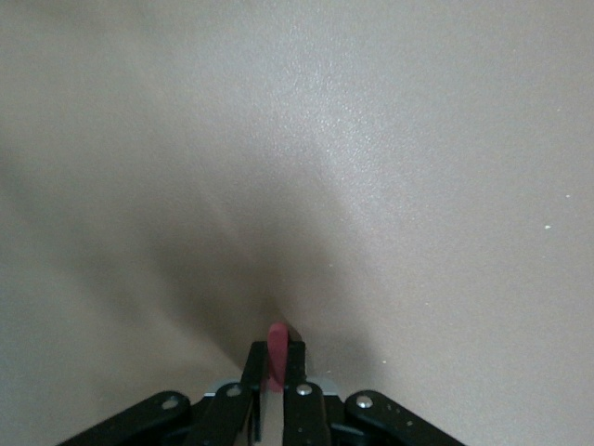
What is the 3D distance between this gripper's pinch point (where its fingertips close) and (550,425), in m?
0.130

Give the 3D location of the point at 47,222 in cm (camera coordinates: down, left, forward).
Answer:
(-0.2, 10.2, 14.5)

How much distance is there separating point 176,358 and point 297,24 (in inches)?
5.73

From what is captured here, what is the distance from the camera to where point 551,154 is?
0.490 feet

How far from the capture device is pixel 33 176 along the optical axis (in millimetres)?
142

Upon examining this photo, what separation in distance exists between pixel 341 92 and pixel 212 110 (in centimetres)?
5.2

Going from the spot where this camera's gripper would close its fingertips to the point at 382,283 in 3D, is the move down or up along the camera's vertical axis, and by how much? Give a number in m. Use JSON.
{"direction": "up", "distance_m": 0.038}

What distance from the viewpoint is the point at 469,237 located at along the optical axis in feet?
0.500

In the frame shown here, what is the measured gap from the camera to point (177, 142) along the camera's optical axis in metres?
0.143

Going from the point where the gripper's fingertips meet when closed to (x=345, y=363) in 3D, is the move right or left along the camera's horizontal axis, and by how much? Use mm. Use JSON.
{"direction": "right", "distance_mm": 30}

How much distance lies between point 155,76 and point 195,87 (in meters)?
0.016

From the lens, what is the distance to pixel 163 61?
139mm

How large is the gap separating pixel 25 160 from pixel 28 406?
0.105 meters

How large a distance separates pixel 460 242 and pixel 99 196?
151 mm

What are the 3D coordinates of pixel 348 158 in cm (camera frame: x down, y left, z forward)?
(-2.8, -2.0, 14.6)

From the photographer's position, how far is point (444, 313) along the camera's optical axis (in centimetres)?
15.6

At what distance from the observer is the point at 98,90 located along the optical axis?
13.9cm

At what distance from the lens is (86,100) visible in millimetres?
140

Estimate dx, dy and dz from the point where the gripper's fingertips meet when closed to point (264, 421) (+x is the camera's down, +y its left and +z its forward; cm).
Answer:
(2.4, 0.5, -0.5)

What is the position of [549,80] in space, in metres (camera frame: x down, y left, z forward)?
(-0.060, -0.102, 0.145)

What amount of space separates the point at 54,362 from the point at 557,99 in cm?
23.8

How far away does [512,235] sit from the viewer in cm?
15.3
